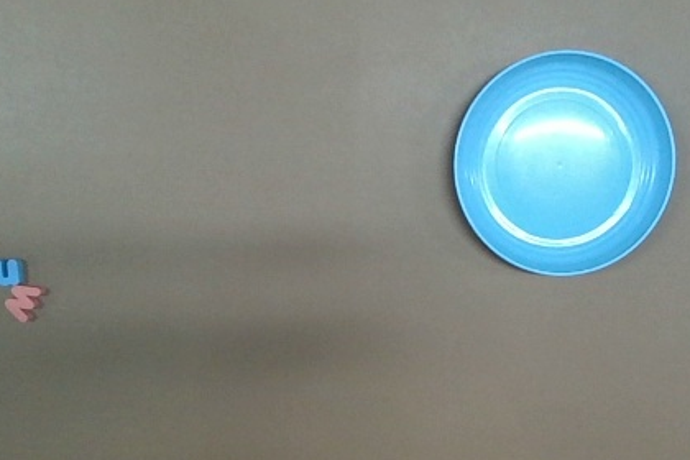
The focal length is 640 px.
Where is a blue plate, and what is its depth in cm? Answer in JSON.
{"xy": [564, 153], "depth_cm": 57.3}
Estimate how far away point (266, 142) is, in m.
0.566
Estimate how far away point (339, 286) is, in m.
0.587
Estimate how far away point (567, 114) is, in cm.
56.8
